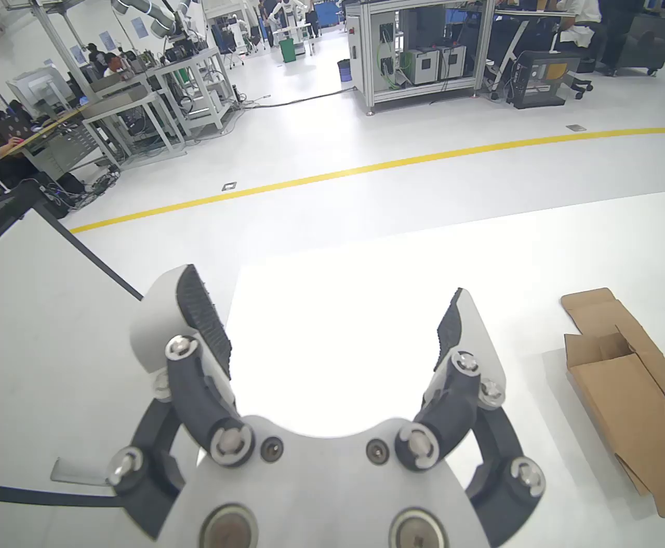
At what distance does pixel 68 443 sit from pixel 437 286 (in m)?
0.567

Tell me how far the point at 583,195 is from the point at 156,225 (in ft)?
9.334

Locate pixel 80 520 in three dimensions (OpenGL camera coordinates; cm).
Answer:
(-34.2, -34.0, -29.3)

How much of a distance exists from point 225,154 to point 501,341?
9.272ft

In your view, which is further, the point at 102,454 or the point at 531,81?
the point at 531,81

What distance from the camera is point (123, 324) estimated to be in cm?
42.2

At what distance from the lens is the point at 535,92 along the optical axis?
6.604 feet

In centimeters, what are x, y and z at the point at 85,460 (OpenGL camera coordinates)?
(-34.6, -26.5, -32.3)

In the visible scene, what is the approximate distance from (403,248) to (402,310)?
0.410 feet

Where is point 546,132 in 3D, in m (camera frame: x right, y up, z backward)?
(1.714, 1.124, -1.778)

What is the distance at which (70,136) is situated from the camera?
2.470m

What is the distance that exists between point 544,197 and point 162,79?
3.504m

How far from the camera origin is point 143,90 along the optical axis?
2394mm

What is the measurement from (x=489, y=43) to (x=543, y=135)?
48.35 inches

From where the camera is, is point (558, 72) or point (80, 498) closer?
point (80, 498)

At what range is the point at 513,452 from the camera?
0.220ft

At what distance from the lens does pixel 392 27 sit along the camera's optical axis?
6.681 ft

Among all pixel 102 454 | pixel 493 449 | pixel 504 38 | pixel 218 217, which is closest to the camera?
pixel 493 449

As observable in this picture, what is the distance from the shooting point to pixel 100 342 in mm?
377

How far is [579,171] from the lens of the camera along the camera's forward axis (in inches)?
56.58

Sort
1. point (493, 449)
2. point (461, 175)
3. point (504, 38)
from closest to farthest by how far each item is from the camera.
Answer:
point (493, 449)
point (461, 175)
point (504, 38)

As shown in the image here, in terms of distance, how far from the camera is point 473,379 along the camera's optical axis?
0.076 metres

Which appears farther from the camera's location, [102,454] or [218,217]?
[218,217]
